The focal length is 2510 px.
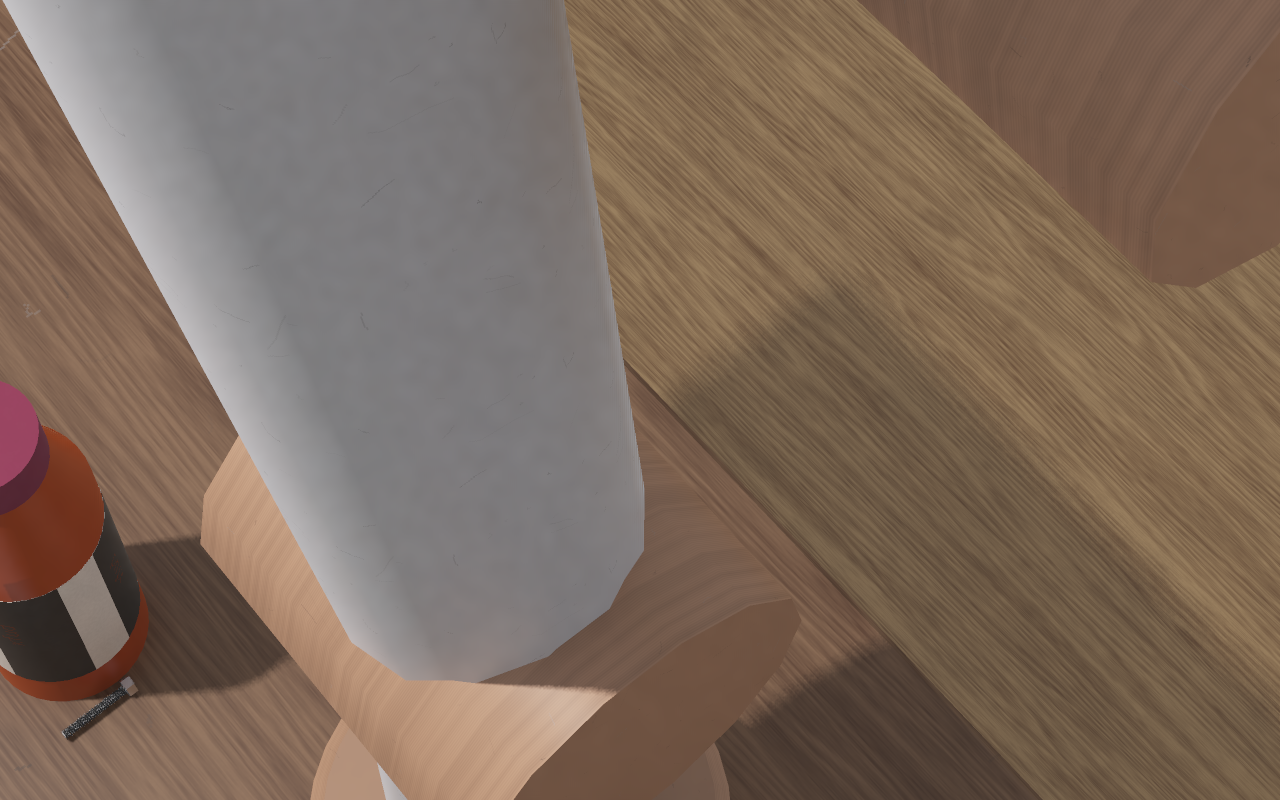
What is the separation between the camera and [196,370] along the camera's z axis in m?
0.719

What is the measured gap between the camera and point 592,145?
5.958 feet

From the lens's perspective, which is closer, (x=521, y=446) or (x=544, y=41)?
(x=544, y=41)

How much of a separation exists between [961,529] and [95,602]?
1.108 m

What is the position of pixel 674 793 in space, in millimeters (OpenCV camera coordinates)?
(9, 98, 628)

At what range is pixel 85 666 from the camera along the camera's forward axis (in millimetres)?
656

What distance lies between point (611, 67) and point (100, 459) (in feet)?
3.866

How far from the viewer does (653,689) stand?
454mm

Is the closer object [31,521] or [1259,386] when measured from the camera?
[31,521]

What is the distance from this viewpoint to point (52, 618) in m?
0.624

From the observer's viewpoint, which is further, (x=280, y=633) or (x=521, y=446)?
(x=280, y=633)

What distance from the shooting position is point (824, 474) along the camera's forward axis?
1.700 m

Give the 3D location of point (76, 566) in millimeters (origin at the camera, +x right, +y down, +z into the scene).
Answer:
(-137, 41, 612)

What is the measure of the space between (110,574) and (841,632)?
196mm

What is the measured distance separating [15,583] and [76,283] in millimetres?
152

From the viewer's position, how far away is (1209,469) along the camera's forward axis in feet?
5.596

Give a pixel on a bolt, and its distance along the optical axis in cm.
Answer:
(104, 703), 66.9 cm

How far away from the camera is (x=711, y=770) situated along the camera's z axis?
63.1 centimetres
